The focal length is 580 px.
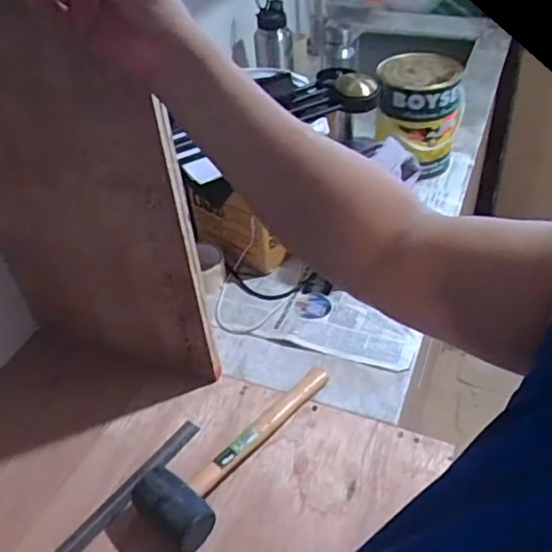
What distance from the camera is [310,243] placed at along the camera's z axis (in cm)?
49.3

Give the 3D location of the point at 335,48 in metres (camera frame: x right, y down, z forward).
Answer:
(0.118, -0.455, 1.169)

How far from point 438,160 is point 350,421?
61.6cm

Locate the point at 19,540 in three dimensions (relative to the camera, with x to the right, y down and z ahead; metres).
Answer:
(-0.311, 0.322, 0.711)

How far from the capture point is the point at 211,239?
1.084m

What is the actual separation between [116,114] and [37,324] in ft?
1.647

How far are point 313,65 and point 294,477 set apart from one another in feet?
3.832

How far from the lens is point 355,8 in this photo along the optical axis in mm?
1803

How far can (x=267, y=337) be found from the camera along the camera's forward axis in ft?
3.022

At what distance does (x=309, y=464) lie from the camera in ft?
2.490

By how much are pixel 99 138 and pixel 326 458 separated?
482mm

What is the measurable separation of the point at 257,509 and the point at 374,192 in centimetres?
44.1

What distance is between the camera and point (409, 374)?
0.847 meters

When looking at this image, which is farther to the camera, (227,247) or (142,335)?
(227,247)

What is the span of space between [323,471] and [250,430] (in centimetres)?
10.7

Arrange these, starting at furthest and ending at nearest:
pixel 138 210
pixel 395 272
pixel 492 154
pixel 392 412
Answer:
1. pixel 492 154
2. pixel 392 412
3. pixel 138 210
4. pixel 395 272

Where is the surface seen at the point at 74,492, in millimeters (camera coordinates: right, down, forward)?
(-261, 279, 755)

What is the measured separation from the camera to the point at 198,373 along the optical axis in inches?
34.52

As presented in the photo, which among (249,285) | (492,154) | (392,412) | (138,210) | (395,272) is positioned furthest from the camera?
(492,154)

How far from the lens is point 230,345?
3.009 ft

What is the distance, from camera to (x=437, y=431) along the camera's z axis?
72.27 inches

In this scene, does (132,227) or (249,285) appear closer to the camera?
(132,227)

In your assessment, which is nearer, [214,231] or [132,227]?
[132,227]
